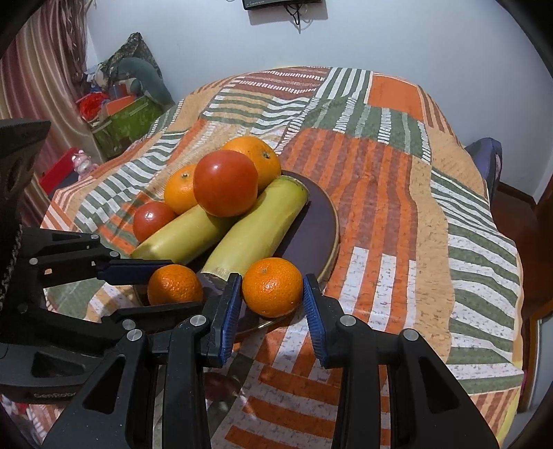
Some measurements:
### how far away is the spot at pixel [92, 213] from the camera in this shot
Measure in cm. A rough figure will do.
28 centimetres

### how far away is the spot at pixel [247, 226] from the camera in this shot
Measure in cm. A rough figure will do.
15 centimetres

### how far away is the spot at pixel [166, 352] from the camera in this shot
Measure in cm. A rough figure will do.
6 centimetres

### how far away is the spot at pixel [132, 122] from the camera in this shot
Measure in cm. A rough figure will do.
110 centimetres

### how far away is the spot at pixel [329, 166] from the camera in this shot
Measure in cm. A rough figure will do.
25 centimetres

